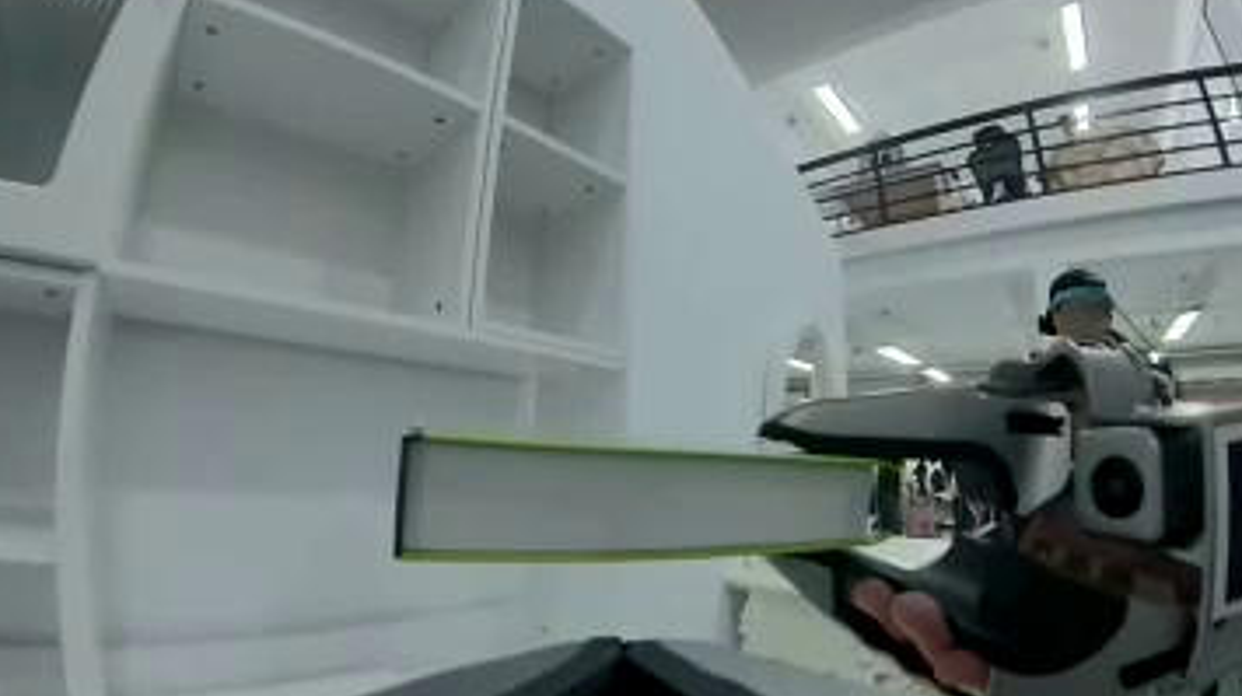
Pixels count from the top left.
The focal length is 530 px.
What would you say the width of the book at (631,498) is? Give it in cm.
Around 2.9 cm across.

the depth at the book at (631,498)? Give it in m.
Somewhere near 0.136 m.

